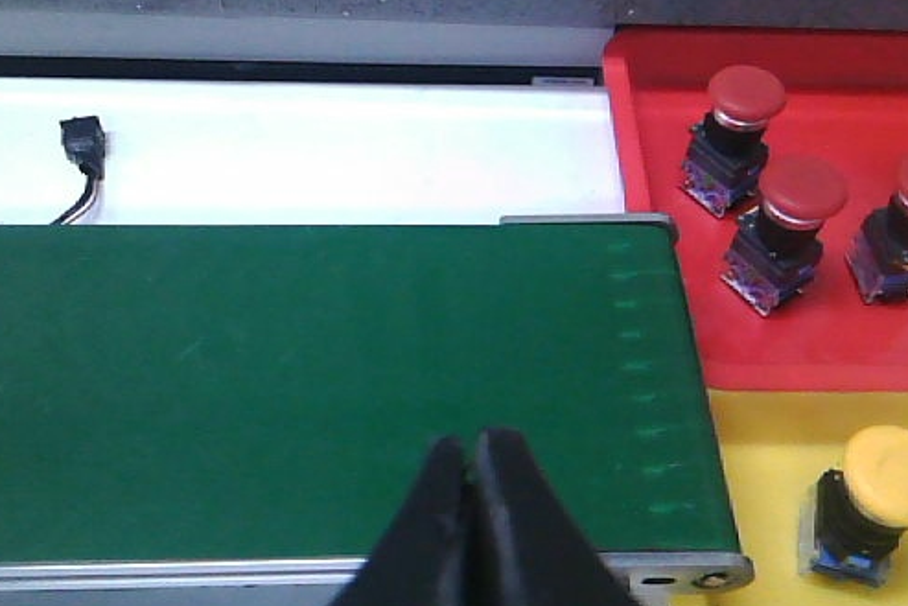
<question>in the photo, does the red tray located at x=873, y=94 have to go down or up to get to the red button located at x=803, y=190?</question>
<answer>Down</answer>
<question>In screen terms, is the red-capped button located at x=746, y=94 up or down from the red button located at x=803, y=190?</question>
<answer>Up</answer>
<question>Given a 1.7 cm finger opening, is the red button located at x=803, y=190 narrow enough? Yes or no?</question>
<answer>No</answer>
<question>If the fingers spread to 1 cm, is the red-capped button located at x=746, y=94 too wide for them? Yes or no?</question>
<answer>Yes</answer>
<question>Does the red-capped button located at x=746, y=94 need moving right or left to be centred horizontally in the frame?</question>
<answer>Left</answer>
<question>Camera stays still; the red tray located at x=873, y=94 moves. Right or left to be horizontally centred?</question>
<answer>Left</answer>
